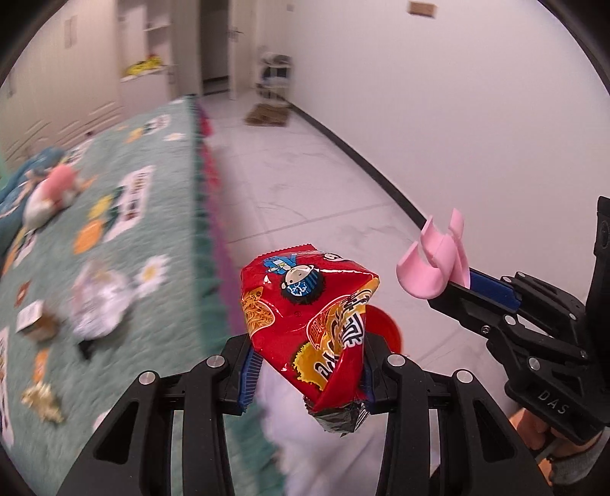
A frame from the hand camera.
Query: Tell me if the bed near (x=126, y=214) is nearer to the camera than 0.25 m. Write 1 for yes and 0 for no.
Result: 0
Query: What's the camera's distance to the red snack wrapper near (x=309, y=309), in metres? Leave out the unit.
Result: 0.094
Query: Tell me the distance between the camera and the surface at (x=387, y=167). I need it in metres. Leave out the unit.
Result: 1.281
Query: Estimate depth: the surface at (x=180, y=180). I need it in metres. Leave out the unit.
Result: 0.452
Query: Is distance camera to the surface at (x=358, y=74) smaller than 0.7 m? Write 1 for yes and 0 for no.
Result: 0
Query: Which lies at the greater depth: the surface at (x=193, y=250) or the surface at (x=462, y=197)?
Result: surface at (x=462, y=197)
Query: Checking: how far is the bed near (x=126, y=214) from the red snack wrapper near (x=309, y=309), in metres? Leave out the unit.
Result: 0.487
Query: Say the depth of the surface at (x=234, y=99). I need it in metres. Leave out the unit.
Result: 2.408
